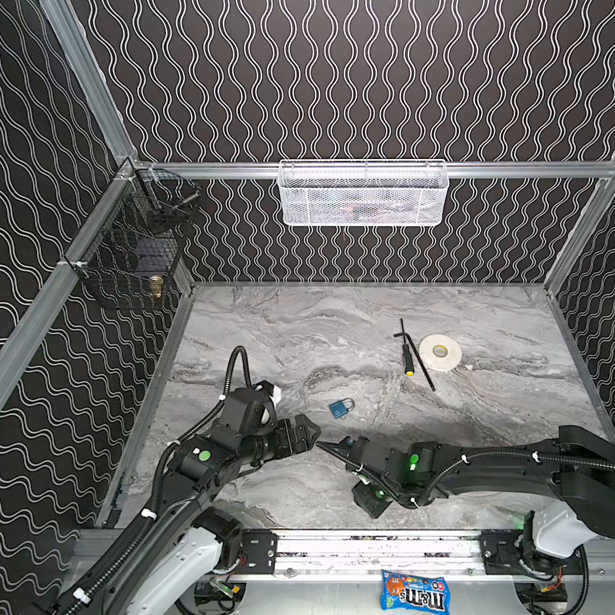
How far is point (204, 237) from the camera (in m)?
1.128
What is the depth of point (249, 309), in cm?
115.8
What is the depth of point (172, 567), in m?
0.563
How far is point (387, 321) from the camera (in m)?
1.134
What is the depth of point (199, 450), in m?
0.547
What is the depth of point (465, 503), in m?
0.826
